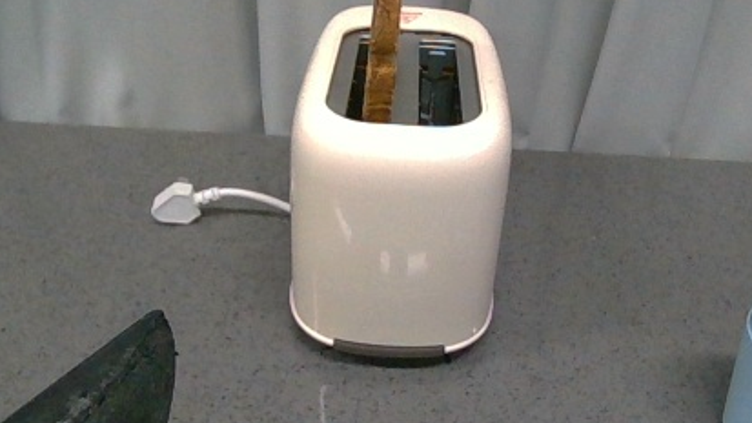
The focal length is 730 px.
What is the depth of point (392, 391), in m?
0.453
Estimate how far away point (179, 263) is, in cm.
54.7
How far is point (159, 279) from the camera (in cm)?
53.0
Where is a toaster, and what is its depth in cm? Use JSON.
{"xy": [401, 206], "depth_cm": 40.0}
